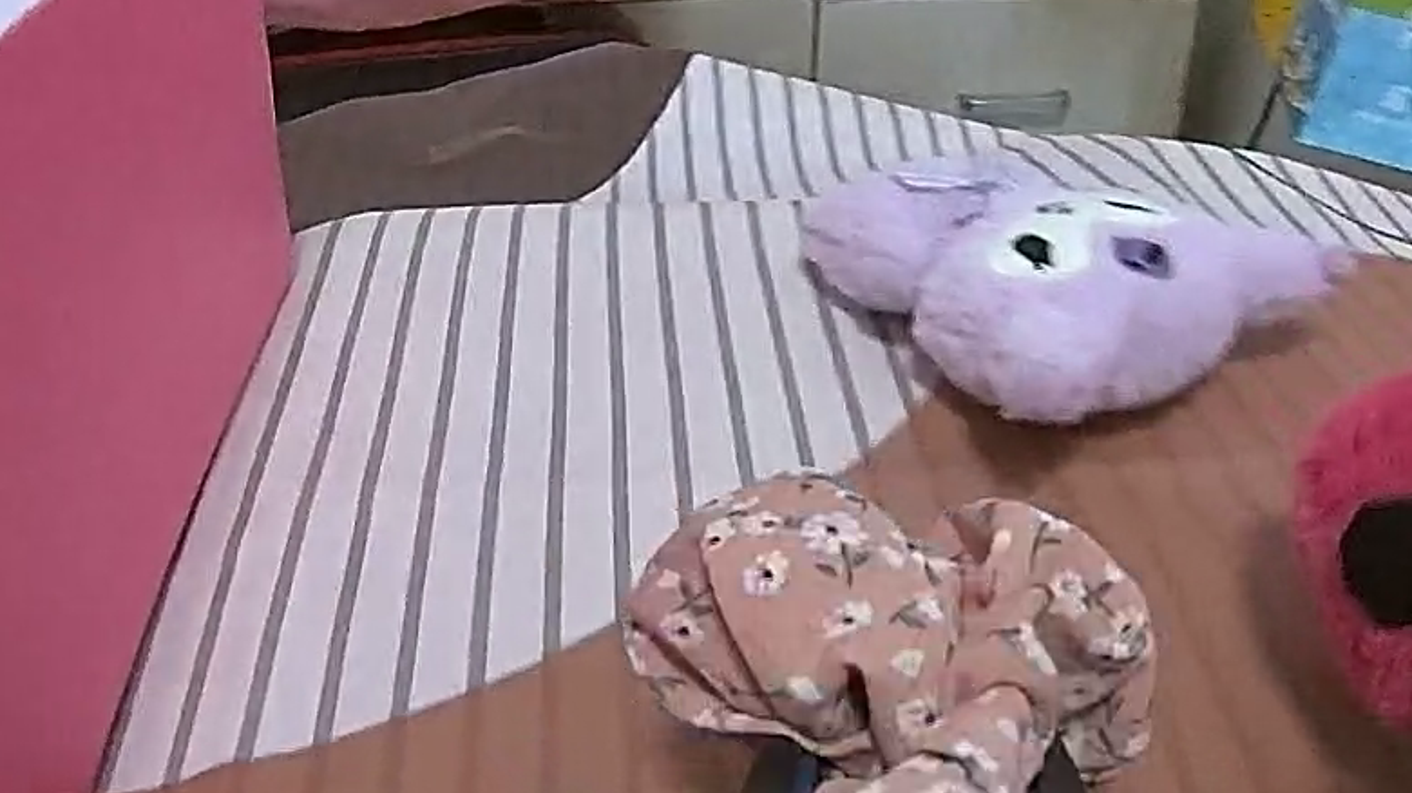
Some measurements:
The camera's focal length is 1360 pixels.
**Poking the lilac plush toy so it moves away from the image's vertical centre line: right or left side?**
Left.

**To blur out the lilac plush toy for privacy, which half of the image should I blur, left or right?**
Right.

